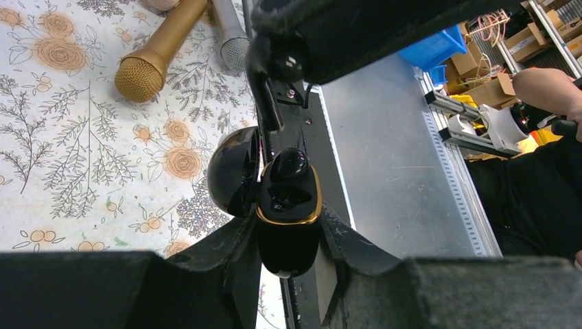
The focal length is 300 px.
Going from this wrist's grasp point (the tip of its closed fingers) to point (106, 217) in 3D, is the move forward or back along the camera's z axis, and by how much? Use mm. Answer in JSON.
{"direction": "forward", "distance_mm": 131}

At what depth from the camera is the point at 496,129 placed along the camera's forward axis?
879 millimetres

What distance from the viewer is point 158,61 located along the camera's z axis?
1.084 feet

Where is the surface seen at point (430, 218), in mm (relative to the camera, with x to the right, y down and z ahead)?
(271, 101, 575)

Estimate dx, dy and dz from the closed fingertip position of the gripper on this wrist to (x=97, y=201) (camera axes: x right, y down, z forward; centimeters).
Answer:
(-18.6, 1.4, 13.2)

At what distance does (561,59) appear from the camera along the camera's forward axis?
282.5 cm

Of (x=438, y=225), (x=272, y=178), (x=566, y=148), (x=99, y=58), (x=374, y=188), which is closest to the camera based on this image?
(x=272, y=178)

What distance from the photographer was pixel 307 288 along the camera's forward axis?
369 millimetres

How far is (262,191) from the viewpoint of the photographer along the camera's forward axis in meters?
0.101

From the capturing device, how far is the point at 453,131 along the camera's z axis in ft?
2.452

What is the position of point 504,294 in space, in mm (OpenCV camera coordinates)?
(23, 14, 31)

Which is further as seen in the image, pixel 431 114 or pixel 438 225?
pixel 431 114

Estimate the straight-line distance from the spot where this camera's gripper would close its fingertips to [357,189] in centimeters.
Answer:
35.9

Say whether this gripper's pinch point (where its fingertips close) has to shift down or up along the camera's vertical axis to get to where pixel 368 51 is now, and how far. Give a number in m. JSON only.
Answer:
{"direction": "up", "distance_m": 0.051}

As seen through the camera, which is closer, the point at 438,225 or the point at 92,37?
the point at 92,37

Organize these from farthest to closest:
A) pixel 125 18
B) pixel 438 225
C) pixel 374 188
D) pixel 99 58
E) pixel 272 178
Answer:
pixel 438 225 > pixel 374 188 > pixel 125 18 > pixel 99 58 > pixel 272 178

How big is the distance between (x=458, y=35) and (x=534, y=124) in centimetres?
34.0

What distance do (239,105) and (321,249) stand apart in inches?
13.92

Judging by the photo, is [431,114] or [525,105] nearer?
[431,114]

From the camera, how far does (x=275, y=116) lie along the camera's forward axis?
95 mm

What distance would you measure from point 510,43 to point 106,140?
3990 millimetres

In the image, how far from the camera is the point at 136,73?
12.14 inches

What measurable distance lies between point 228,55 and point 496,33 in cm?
383.6

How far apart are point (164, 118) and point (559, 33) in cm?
391.1

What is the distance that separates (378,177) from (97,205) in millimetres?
427

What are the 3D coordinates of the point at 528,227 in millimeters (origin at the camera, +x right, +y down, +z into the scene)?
(680, 172, 842)

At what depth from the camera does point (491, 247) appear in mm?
668
